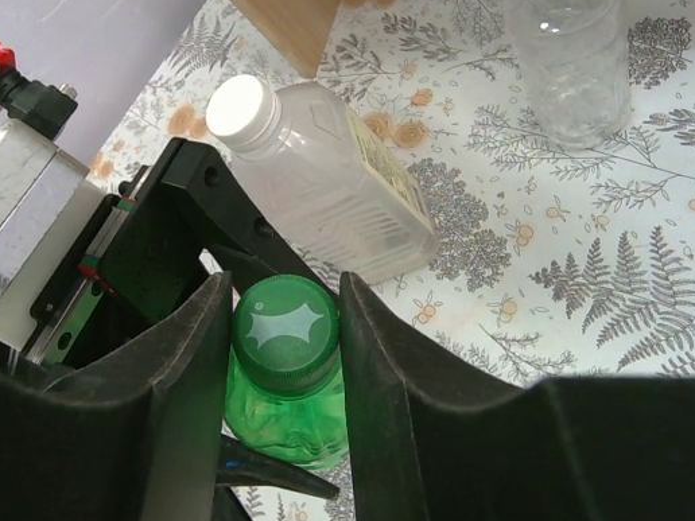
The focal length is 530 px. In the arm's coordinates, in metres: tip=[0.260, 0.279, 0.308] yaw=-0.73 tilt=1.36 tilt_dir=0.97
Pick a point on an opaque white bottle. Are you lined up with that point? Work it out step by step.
Opaque white bottle: pixel (322, 178)
Going straight down, the gripper lands at: (511, 398)
Offset right in the image ~ -0.051 m
Offset up in the image ~ 0.108 m
Image right, in the arm's axes = (cos(yaw), sin(yaw)) = (cos(-0.73), sin(-0.73)) = (0.745, -0.667)
Image up, in the arm's axes = (-sin(yaw), cos(yaw)) = (0.667, 0.745)
Move = offset right * image right + offset up * image up = -0.051 * (0.745, -0.667) + 0.108 * (0.667, 0.745) = (0.034, 0.114) m
New position = tip + move = (0.260, 0.279) + (0.034, 0.114) = (0.294, 0.393) m
Length of the move = sqrt(0.034**2 + 0.114**2) = 0.119 m
Lined up (within 0.02 m)? 0.119 >= 0.02, so no
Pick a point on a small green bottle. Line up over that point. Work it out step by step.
Small green bottle: pixel (286, 385)
Going straight down, the gripper lands at: (511, 398)
Offset right in the image ~ -0.001 m
Offset up in the image ~ -0.027 m (as if seen from straight overhead; perspective puts the point's pixel above the landing spot)
Image right, in the arm's axes = (cos(yaw), sin(yaw)) = (cos(-0.73), sin(-0.73)) = (0.745, -0.667)
Image up, in the arm's axes = (-sin(yaw), cos(yaw)) = (0.667, 0.745)
Move = offset right * image right + offset up * image up = -0.001 * (0.745, -0.667) + (-0.027) * (0.667, 0.745) = (-0.019, -0.019) m
New position = tip + move = (0.260, 0.279) + (-0.019, -0.019) = (0.241, 0.260) m
Length of the move = sqrt((-0.019)**2 + (-0.019)**2) = 0.027 m
Lined up already (within 0.02 m)? 0.027 >= 0.02, so no
